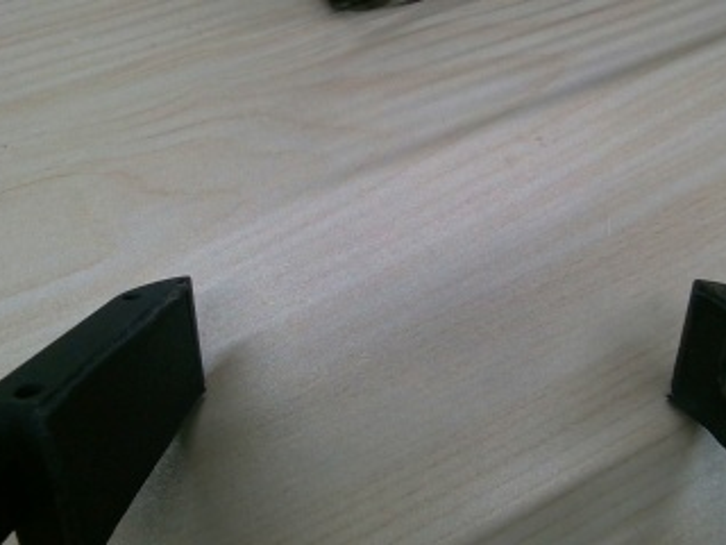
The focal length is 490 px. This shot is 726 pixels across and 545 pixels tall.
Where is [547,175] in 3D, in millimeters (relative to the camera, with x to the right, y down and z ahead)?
(46, -24, 119)

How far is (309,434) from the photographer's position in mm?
97

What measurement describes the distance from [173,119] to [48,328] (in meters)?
0.061

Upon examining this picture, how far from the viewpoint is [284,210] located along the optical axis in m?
0.120

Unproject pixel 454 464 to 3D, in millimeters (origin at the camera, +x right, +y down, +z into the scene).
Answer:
(17, 36, 92)

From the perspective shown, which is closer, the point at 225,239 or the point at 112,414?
the point at 112,414

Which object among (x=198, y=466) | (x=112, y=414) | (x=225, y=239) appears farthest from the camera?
(x=225, y=239)

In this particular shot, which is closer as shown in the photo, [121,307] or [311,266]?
[121,307]

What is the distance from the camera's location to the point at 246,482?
9.4 centimetres

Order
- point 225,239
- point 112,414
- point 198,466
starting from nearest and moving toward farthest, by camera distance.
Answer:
point 112,414 → point 198,466 → point 225,239

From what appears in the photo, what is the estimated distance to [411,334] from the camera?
0.341ft

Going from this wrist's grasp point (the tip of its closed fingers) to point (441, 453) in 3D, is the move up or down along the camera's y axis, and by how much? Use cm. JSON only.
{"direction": "down", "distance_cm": 2.7}

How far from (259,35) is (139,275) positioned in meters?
0.080

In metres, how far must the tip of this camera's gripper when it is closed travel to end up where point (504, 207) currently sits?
0.029

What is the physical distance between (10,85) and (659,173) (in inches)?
6.94

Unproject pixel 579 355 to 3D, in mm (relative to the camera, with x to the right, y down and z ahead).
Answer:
(45, 17, 100)

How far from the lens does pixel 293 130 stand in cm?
13.0

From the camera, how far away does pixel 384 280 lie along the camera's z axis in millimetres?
110

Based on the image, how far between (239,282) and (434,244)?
0.147 feet

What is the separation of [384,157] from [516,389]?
0.211 ft

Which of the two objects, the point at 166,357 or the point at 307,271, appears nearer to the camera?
the point at 166,357

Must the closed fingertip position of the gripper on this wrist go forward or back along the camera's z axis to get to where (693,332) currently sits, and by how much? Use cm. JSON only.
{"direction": "back", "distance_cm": 3.8}

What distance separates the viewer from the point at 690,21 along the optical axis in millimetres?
140

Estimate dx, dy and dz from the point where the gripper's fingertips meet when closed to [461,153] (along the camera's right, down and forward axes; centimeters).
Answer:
(0.9, -3.8, 1.1)

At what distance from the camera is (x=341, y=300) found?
0.355 feet

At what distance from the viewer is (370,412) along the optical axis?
0.098 m
